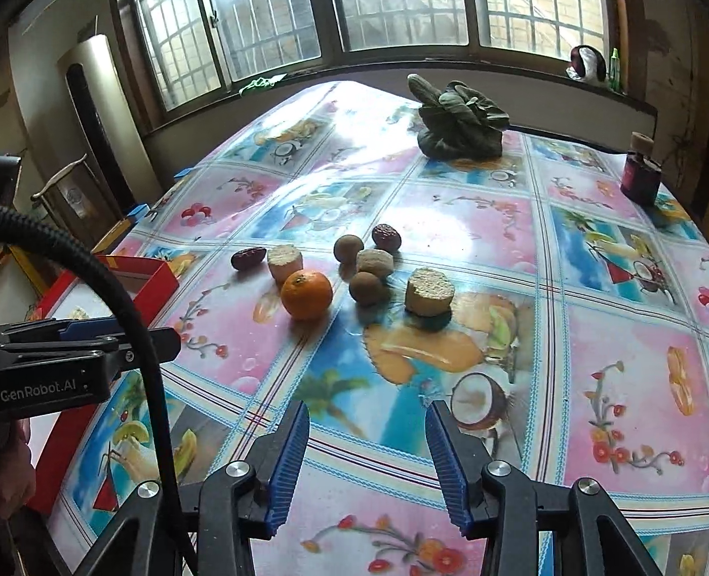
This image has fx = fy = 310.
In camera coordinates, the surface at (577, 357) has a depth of 0.150 m.
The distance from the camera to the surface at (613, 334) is 0.154 m.
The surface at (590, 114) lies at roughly 0.812 m from the camera.
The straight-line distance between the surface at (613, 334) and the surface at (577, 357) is 0.041 m.
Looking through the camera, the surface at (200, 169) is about 0.420 m away.
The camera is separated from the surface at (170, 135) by 1.523 m.
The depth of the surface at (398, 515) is 0.111 m.
